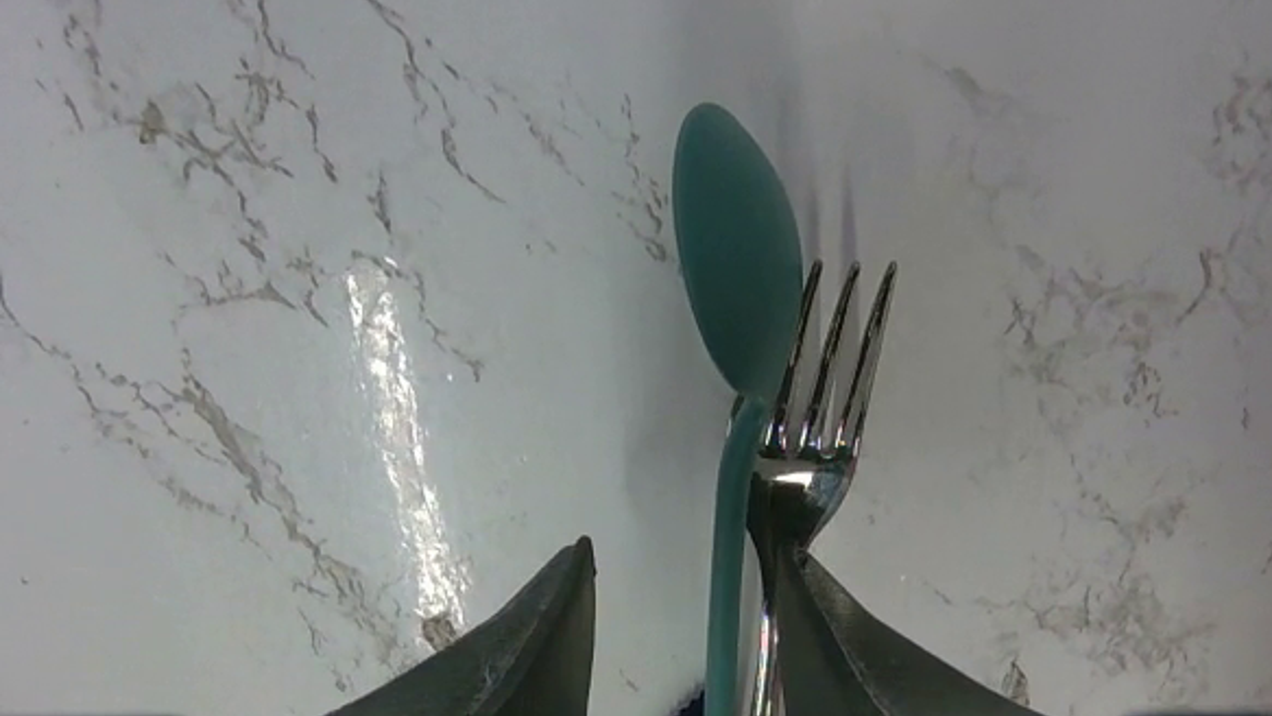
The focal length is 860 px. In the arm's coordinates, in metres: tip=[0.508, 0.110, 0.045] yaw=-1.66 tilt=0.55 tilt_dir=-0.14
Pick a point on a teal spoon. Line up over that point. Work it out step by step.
Teal spoon: at (734, 217)
Spot straight below the gripper: (679, 506)
Offset right in the image: about 0.008 m
Offset up in the image: about 0.059 m
Image right, in the arm's axes = (cos(yaw), sin(yaw)) = (cos(-1.66), sin(-1.66)) = (-0.089, -0.996)
Image up, in the arm's axes = (-sin(yaw), cos(yaw)) = (0.996, -0.089)
Move = offset right * image right + offset up * image up = 0.008 * (-0.089, -0.996) + 0.059 * (0.996, -0.089) = (0.058, -0.013) m
Target = tip + move = (0.508, 0.110) + (0.058, -0.013) = (0.566, 0.097) m
Length of the move = sqrt(0.058^2 + (-0.013)^2) = 0.059 m
Lined up already (within 0.02 m)? 0.059 >= 0.02, so no
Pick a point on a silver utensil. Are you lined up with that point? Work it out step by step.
Silver utensil: at (801, 476)
Spot straight below the gripper: (679, 506)
Offset right in the image: about 0.024 m
Offset up in the image: about 0.007 m
Image right, in the arm's axes = (cos(yaw), sin(yaw)) = (cos(-1.66), sin(-1.66)) = (-0.089, -0.996)
Image up, in the arm's axes = (-sin(yaw), cos(yaw)) = (0.996, -0.089)
Move = offset right * image right + offset up * image up = 0.024 * (-0.089, -0.996) + 0.007 * (0.996, -0.089) = (0.005, -0.025) m
Target = tip + move = (0.508, 0.110) + (0.005, -0.025) = (0.513, 0.085) m
Length of the move = sqrt(0.005^2 + (-0.025)^2) = 0.025 m
Lined up (within 0.02 m)? 0.025 >= 0.02, so no
